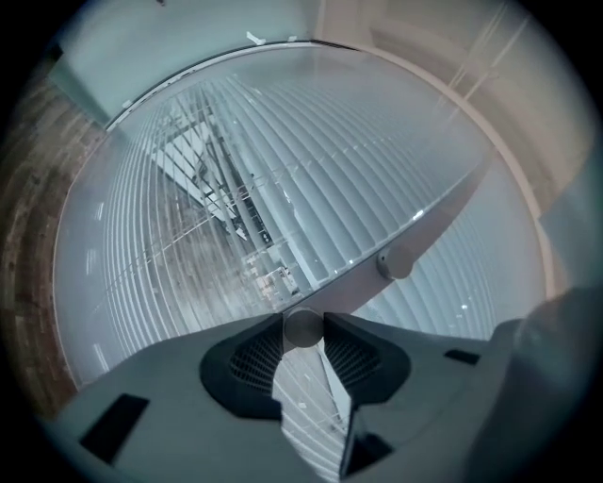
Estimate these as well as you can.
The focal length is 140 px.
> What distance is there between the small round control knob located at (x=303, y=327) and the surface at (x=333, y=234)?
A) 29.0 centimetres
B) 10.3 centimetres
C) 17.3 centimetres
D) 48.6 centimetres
B
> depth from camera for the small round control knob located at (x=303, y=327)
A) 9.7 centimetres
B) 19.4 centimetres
A
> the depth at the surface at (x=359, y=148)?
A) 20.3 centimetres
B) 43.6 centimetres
A
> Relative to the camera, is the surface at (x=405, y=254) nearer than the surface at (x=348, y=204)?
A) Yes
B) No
A
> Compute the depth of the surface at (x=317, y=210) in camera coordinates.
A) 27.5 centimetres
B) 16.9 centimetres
B
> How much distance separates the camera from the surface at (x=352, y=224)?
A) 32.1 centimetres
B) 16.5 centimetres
B
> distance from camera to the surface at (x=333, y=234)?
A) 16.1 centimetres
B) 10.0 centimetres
A
